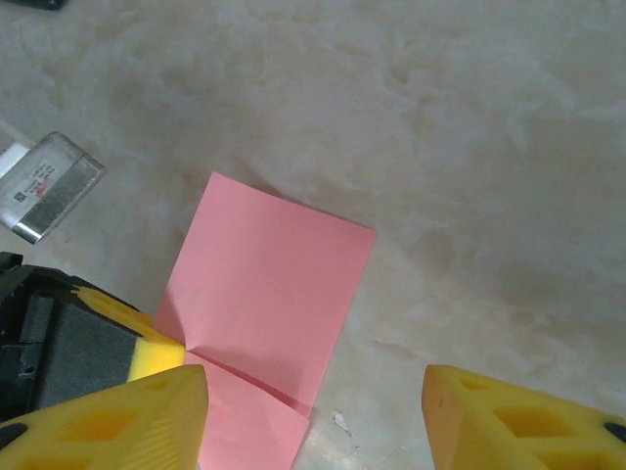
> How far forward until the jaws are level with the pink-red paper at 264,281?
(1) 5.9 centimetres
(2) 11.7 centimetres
(2) 11.7 centimetres
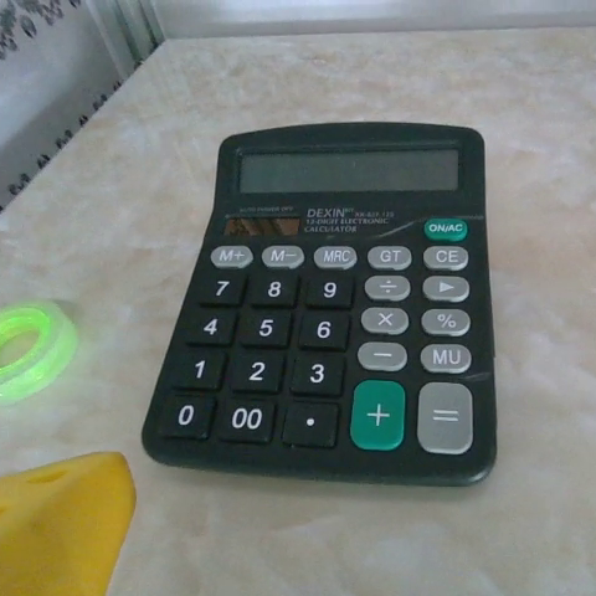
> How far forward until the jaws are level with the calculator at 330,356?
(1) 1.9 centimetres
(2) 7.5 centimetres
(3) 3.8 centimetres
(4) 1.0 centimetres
(2) 7.5 centimetres
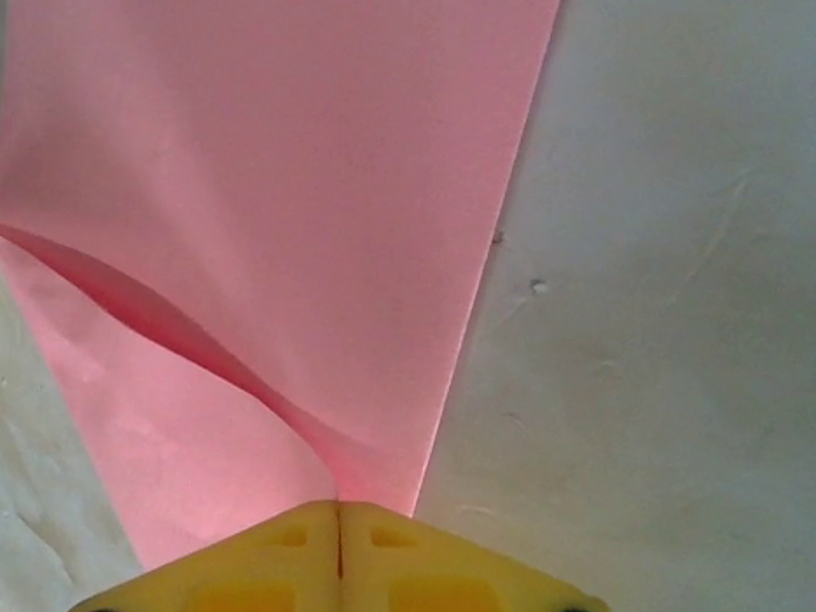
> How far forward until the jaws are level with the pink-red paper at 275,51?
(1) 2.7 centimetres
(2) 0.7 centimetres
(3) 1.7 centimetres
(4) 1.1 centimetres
(1) 2.7 centimetres
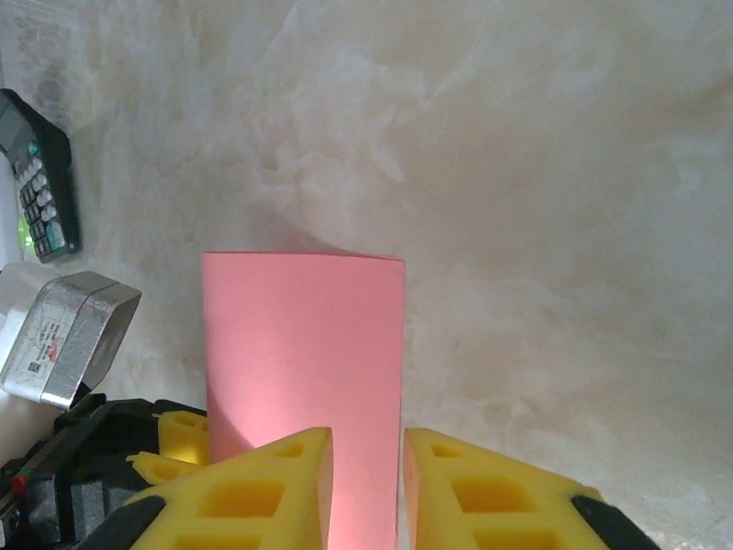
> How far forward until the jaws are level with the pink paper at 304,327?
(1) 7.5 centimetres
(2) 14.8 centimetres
(1) 7.5 centimetres
